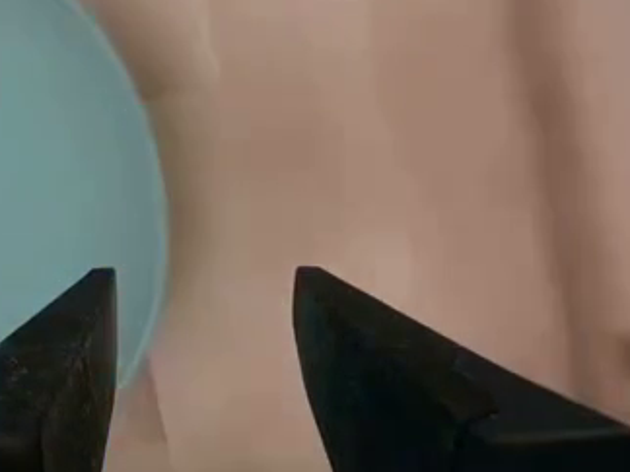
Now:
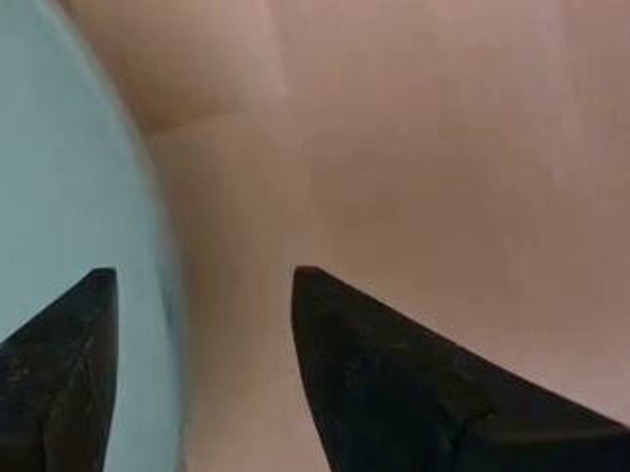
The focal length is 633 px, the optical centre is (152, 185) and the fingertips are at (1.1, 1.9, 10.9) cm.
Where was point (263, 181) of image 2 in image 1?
[205, 144]
